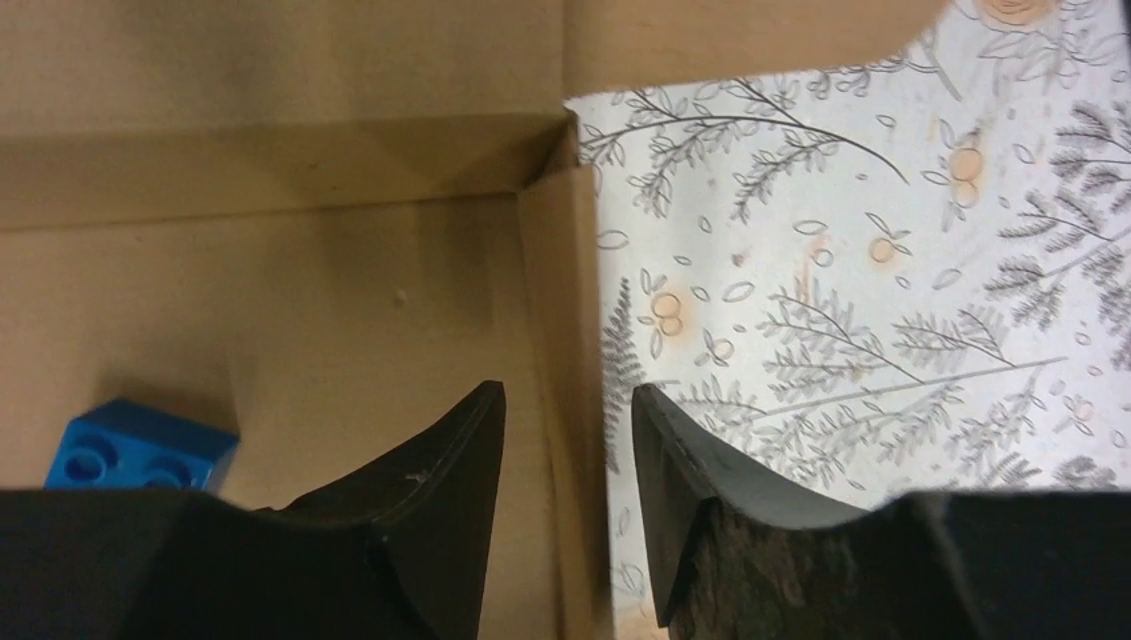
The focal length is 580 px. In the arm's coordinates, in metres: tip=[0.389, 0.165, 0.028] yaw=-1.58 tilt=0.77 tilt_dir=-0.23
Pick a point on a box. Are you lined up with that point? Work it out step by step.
Box: pixel (296, 187)
Where the gripper would land if it went straight down: (559, 387)
Error right in the picture ≈ -0.063 m
Error up in the picture ≈ 0.052 m
Picture right, in the arm's axes = (cos(yaw), sin(yaw)) = (cos(-1.58), sin(-1.58)) = (-0.009, -1.000)
Picture up, in the arm's axes = (-sin(yaw), cos(yaw)) = (1.000, -0.009)
Move = error right × picture right + error up × picture up = -0.063 × (-0.009, -1.000) + 0.052 × (1.000, -0.009) = (0.053, 0.063) m
Goal = tip + move = (0.389, 0.165) + (0.053, 0.063) = (0.442, 0.228) m
Distance to move = √(0.053² + 0.063²) = 0.082 m
Lined up (within 0.02 m)? 0.082 ≥ 0.02, so no
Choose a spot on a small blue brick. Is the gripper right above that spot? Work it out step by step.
Small blue brick: pixel (131, 447)
Where the gripper would land if it went straight down: (559, 387)
Error right in the picture ≈ -0.104 m
Error up in the picture ≈ -0.007 m
Picture right, in the arm's axes = (cos(yaw), sin(yaw)) = (cos(-1.58), sin(-1.58)) = (-0.009, -1.000)
Picture up, in the arm's axes = (-sin(yaw), cos(yaw)) = (1.000, -0.009)
Move = error right × picture right + error up × picture up = -0.104 × (-0.009, -1.000) + (-0.007) × (1.000, -0.009) = (-0.006, 0.104) m
Goal = tip + move = (0.389, 0.165) + (-0.006, 0.104) = (0.383, 0.269) m
Distance to move = √((-0.006)² + 0.104²) = 0.104 m
Lined up (within 0.02 m)? 0.104 ≥ 0.02, so no
